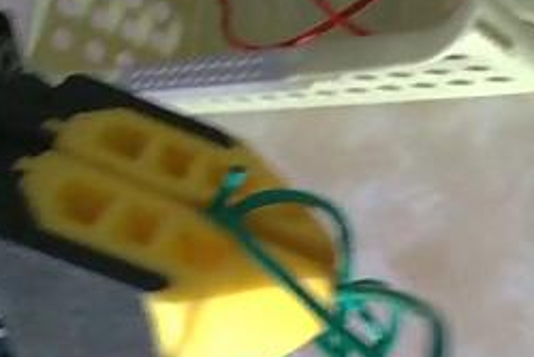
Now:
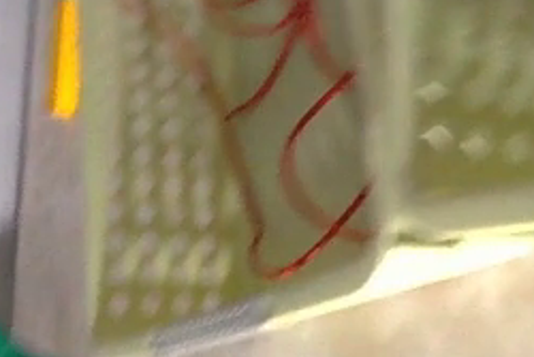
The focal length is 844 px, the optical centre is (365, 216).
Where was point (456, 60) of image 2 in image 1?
out of view
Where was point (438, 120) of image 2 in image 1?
out of view
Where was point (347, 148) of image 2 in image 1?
out of view
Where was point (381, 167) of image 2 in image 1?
out of view
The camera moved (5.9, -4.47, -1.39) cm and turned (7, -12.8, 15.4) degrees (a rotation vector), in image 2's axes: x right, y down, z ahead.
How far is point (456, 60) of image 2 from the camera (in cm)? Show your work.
Match in image 1: out of view, so can't triangulate
Depth by eye ≈ 24.3 cm
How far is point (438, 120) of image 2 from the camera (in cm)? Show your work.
Match in image 1: out of view, so can't triangulate
Depth by eye ≈ 23.6 cm
